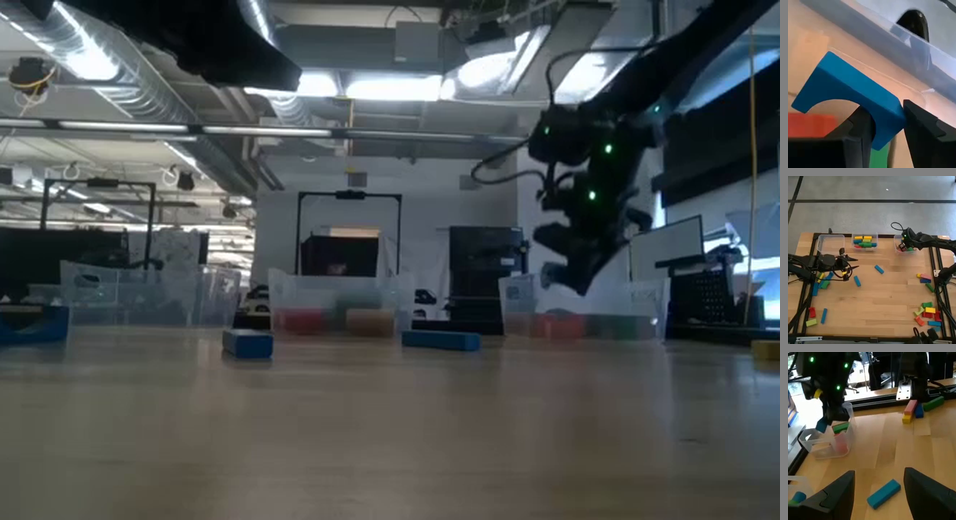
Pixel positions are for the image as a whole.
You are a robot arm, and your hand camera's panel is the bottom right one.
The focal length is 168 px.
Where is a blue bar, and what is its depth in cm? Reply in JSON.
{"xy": [884, 494], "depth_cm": 35.2}
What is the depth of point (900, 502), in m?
0.344
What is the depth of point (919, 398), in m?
0.596
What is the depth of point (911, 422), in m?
0.538
